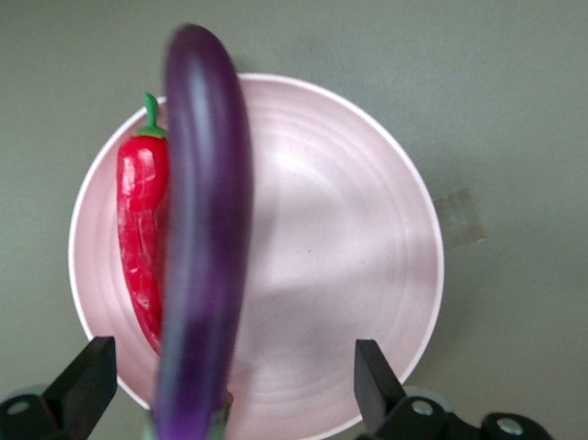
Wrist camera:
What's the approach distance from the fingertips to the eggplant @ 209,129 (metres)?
Approximately 0.010m.

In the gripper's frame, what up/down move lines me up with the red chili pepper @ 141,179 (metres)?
It's 0.066m up in the gripper's frame.

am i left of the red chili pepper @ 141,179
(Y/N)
N

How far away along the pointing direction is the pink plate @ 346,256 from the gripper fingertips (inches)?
Looks like 2.3in.

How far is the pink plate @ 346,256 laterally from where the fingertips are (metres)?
Best guess: 0.056m to the right.

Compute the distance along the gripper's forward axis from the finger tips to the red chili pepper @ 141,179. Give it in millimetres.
About 40mm along the axis.

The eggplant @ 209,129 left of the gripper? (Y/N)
Y

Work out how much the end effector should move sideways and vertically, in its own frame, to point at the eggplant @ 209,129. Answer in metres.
It's 0.011m to the left and 0.088m up in the gripper's frame.

